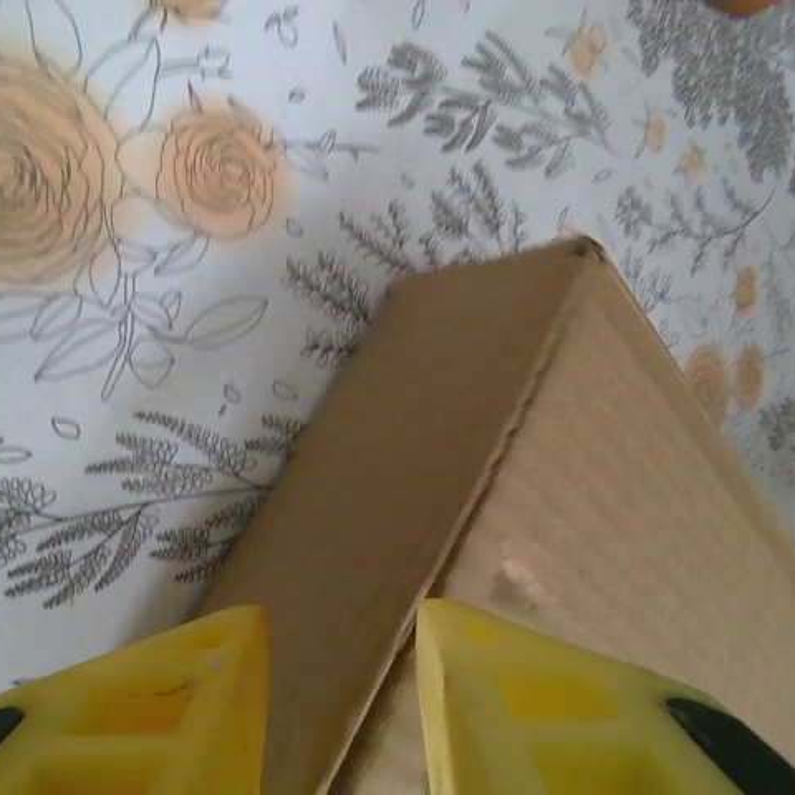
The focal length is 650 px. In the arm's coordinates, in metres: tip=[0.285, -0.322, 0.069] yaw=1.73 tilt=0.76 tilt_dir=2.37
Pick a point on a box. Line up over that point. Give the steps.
Box: at (512, 456)
Where the gripper would land: (191, 560)
Offset right in the image ≈ 0.031 m
Offset up in the image ≈ 0.023 m
Image right, in the arm's axes = (cos(yaw), sin(yaw)) = (cos(1.73), sin(1.73)) = (-0.159, 0.987)
Image up, in the arm's axes = (-sin(yaw), cos(yaw)) = (-0.987, -0.159)
Move = offset right × image right + offset up × image up = 0.031 × (-0.159, 0.987) + 0.023 × (-0.987, -0.159) = (-0.028, 0.027) m
Target = tip + move = (0.285, -0.322) + (-0.028, 0.027) = (0.257, -0.295) m
Distance to move = √((-0.028)² + 0.027²) = 0.039 m
Lined up before moving (within 0.02 m)? 0.039 ≥ 0.02, so no
